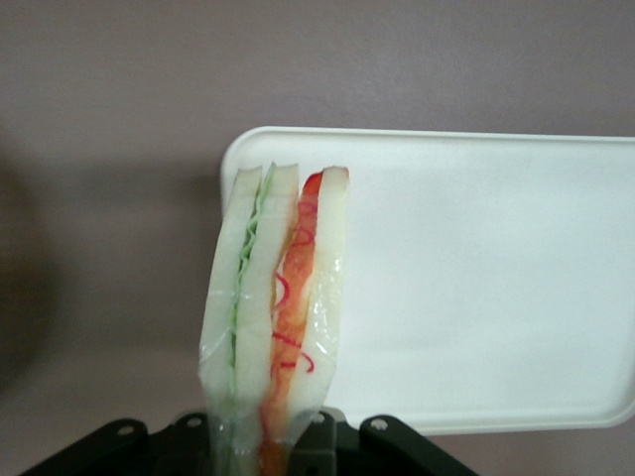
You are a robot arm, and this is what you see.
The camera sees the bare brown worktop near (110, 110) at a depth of 0.263 m.
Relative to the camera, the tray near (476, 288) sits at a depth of 0.318 m.
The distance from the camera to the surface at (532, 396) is 0.355 m.
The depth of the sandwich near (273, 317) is 0.112 m.
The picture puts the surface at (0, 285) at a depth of 0.291 m.
